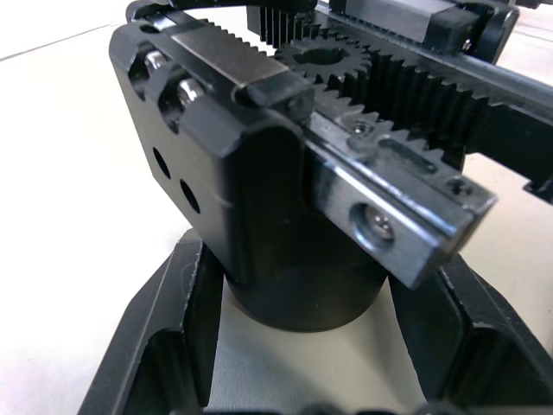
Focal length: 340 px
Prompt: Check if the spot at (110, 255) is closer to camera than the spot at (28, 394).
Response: nope

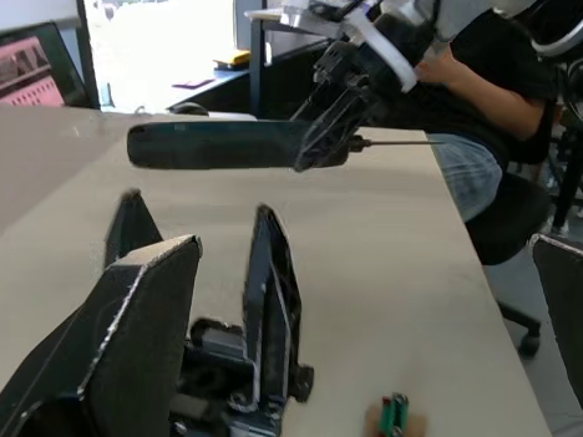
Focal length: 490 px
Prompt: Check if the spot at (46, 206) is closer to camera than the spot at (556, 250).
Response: nope

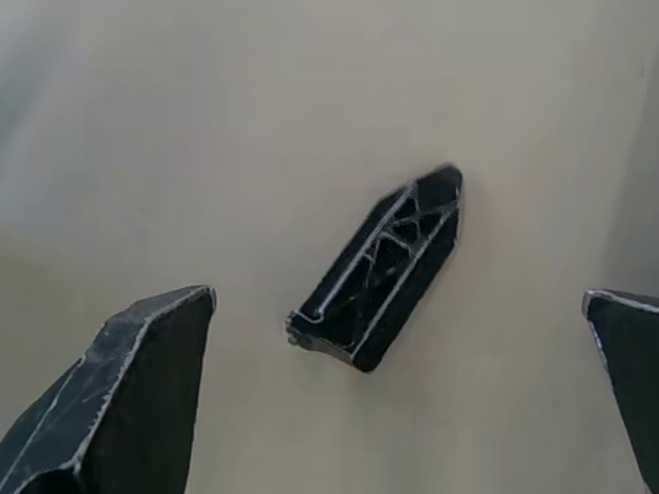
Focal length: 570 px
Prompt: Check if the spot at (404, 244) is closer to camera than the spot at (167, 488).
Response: nope

